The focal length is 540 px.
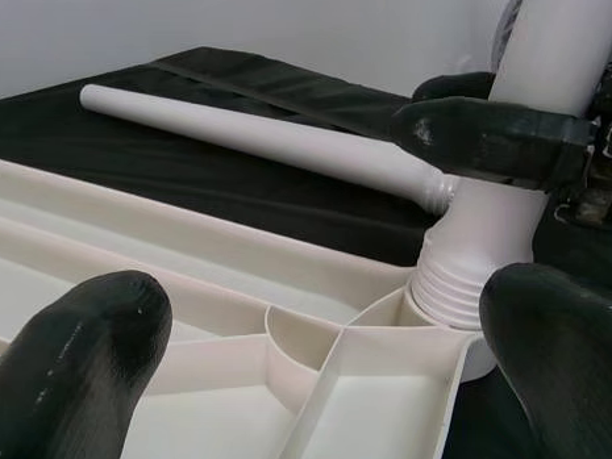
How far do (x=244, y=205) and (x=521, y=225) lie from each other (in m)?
0.22

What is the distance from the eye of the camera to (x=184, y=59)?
0.70 meters

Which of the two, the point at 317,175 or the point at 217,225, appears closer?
the point at 217,225

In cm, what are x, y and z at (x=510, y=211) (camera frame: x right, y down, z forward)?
(8.1, -0.7, 21.5)

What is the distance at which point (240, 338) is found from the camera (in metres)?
0.23

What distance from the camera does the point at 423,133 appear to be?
191mm

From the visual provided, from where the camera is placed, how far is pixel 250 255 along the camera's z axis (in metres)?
0.30

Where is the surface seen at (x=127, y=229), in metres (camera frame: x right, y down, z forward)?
(-0.111, 0.000, 0.323)

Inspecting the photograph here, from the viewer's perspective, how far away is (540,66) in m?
0.19

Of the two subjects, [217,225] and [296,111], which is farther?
[296,111]

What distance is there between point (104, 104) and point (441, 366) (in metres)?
0.43

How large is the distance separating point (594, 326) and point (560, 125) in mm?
125

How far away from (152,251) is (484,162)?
0.20m

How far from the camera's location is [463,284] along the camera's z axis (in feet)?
0.74

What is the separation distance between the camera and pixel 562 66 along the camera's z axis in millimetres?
183

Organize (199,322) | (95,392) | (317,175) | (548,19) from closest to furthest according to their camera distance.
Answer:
(95,392) < (548,19) < (199,322) < (317,175)

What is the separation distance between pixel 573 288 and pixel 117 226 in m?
0.29

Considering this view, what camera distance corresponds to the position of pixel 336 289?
28.6cm

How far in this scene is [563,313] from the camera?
80mm

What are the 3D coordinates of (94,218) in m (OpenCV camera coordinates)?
(-0.135, -0.007, 0.330)

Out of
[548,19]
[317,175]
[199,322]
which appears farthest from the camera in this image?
[317,175]

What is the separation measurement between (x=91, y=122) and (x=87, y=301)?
0.50 meters

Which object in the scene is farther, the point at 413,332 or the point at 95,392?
the point at 413,332
